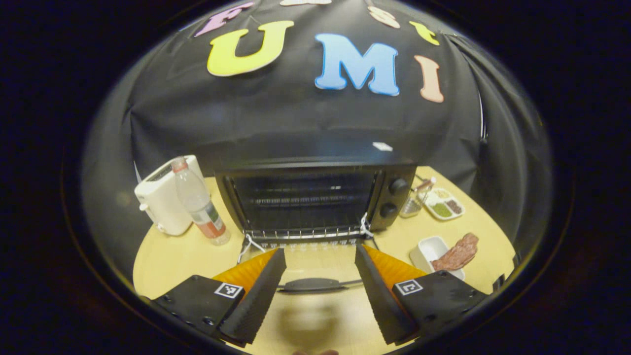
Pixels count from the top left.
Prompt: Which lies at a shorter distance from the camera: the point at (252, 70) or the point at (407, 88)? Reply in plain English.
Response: I'd say the point at (252, 70).

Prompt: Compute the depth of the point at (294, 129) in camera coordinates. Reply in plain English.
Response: About 53.4 cm from the camera.

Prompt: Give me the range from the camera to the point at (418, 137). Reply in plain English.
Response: Roughly 59.6 cm from the viewpoint.

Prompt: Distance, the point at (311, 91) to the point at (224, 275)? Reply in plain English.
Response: Around 59.0 cm.

